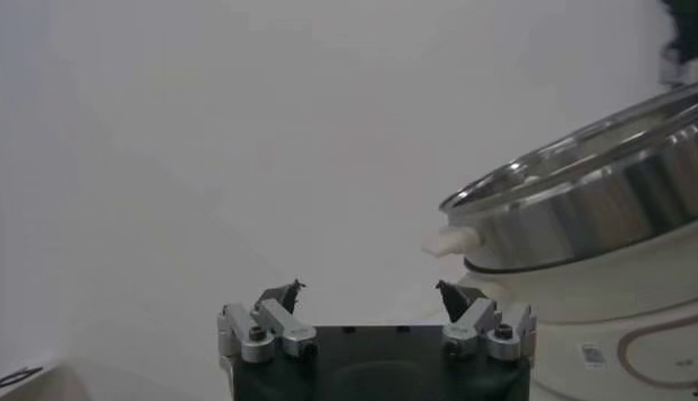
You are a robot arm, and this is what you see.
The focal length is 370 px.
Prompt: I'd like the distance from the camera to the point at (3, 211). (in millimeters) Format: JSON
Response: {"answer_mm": 547}

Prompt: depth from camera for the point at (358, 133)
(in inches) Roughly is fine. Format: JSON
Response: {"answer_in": 27}

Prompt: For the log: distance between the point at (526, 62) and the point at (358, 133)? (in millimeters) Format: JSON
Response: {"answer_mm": 403}

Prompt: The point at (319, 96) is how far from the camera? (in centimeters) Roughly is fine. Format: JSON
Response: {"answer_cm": 67}

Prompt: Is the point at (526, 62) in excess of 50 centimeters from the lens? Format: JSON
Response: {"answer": true}

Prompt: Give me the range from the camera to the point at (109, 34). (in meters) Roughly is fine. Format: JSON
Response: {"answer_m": 0.59}

